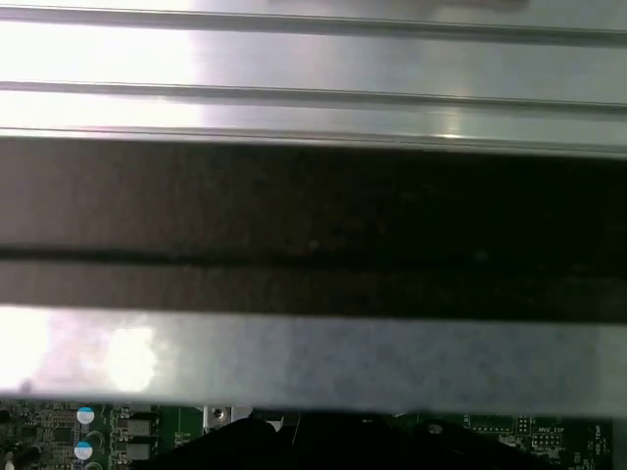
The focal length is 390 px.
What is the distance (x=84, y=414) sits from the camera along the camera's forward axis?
164 mm

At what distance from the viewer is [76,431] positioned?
172mm

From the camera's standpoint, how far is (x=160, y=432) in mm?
172

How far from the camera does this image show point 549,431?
6.86 inches

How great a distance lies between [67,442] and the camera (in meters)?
0.172

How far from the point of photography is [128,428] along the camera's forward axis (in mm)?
166

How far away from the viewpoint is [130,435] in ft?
0.556

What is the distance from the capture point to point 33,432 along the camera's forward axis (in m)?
0.171
